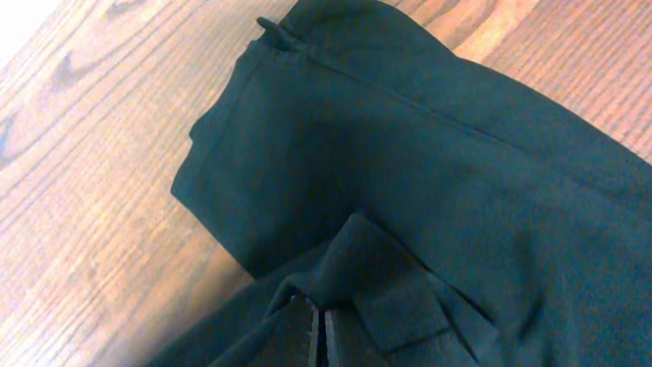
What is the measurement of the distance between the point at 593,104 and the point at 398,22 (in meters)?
0.114

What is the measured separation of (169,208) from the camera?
0.753 ft

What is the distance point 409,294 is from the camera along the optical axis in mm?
167

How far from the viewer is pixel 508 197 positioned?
0.531 ft

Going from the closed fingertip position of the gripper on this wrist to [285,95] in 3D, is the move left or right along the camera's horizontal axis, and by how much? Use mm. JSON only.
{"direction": "left", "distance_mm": 24}

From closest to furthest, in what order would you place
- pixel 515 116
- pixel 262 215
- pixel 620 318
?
pixel 620 318
pixel 515 116
pixel 262 215

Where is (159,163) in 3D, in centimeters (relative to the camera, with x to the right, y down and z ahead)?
(-11.9, -1.3, 24.1)

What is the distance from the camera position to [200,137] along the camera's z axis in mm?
229

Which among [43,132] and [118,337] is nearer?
[118,337]

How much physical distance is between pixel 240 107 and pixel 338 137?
2.89 inches

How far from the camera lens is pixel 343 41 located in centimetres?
21.0

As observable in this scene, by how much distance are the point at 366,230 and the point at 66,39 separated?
32.8 cm

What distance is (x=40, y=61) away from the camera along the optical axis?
305mm

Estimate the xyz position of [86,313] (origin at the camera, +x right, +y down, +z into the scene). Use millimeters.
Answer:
(-167, 93, 231)

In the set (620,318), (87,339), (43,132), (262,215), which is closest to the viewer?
(620,318)

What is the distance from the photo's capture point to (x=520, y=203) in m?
0.160

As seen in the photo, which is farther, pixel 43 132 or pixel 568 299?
pixel 43 132

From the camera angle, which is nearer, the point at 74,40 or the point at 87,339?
the point at 87,339

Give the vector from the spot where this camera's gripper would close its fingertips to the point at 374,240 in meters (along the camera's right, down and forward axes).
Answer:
(0.027, -0.004, 0.081)

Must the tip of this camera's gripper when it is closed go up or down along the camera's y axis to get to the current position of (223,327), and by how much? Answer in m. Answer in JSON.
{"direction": "down", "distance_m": 0.050}

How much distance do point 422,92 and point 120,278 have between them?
0.235m

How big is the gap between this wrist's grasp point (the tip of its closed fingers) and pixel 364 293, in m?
0.084

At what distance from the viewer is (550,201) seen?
6.14 inches

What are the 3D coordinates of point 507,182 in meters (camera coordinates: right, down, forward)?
(0.092, 0.000, 0.164)

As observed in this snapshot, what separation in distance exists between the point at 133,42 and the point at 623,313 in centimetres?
36.2

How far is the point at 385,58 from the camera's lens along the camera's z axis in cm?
20.0

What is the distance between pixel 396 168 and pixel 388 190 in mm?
13
